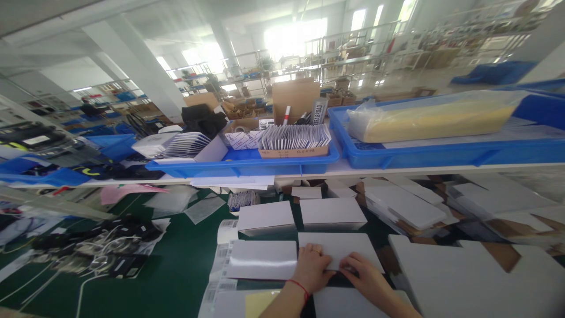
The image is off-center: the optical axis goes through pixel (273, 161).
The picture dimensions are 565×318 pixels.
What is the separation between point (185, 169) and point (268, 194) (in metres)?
0.560

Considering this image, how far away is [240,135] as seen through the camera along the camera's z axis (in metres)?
0.392

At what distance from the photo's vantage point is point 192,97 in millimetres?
447

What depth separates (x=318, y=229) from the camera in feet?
1.962

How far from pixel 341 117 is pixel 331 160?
215 mm

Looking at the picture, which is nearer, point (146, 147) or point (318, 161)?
point (318, 161)

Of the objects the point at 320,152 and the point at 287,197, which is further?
the point at 287,197

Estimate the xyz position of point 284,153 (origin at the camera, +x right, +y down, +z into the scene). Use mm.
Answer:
(20, -20, 259)

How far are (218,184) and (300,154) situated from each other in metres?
0.217

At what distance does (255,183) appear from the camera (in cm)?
32.2

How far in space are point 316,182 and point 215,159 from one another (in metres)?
0.516

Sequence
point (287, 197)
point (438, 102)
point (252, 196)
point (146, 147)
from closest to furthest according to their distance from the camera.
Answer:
point (438, 102)
point (146, 147)
point (252, 196)
point (287, 197)

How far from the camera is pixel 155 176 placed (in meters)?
0.535

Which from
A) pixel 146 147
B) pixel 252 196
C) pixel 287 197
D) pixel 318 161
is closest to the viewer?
pixel 318 161

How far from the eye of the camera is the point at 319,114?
11.15 inches

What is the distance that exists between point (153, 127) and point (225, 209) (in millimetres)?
1465

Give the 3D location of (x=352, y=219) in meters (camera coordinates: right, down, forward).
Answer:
(0.282, 0.280, 0.503)

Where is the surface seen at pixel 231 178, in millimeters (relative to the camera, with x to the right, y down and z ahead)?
(-100, 55, 331)

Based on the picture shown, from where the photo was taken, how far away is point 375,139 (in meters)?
0.318

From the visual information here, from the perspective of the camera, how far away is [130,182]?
1.524ft

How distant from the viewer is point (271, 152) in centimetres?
26.5

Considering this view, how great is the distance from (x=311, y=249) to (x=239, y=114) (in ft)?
13.268

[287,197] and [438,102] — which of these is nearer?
[438,102]
